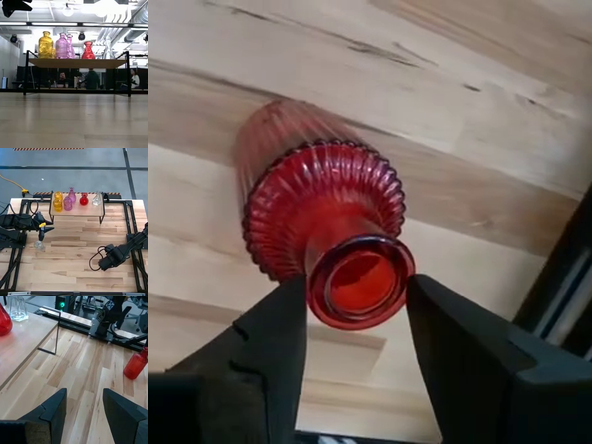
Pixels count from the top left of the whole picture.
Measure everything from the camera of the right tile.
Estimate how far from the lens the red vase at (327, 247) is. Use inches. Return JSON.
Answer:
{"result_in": 4.4}
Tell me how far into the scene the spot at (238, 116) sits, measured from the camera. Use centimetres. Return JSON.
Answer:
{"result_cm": 20.0}
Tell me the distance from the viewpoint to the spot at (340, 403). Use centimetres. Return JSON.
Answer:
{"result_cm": 29.9}
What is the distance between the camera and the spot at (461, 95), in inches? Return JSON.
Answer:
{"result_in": 9.0}
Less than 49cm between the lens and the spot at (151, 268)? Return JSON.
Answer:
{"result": true}
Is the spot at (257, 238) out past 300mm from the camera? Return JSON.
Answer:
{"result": false}
